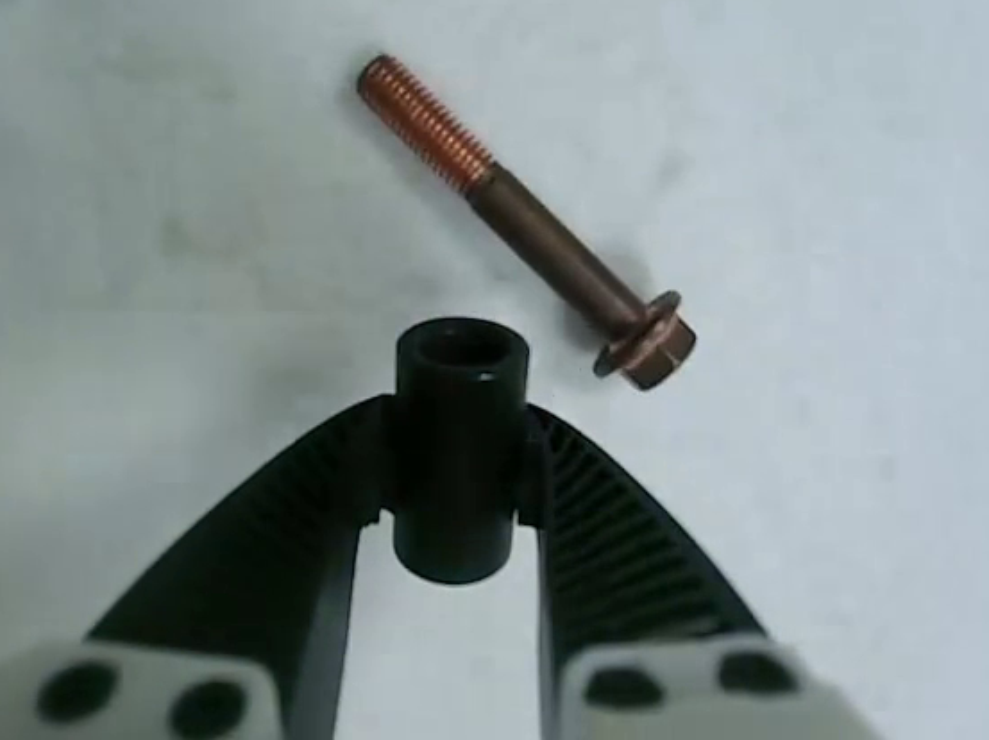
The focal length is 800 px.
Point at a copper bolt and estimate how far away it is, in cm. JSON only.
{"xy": [651, 338], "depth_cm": 13.6}
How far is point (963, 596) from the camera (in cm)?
16.0
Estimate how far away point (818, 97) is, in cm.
15.0
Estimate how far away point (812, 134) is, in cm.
15.0
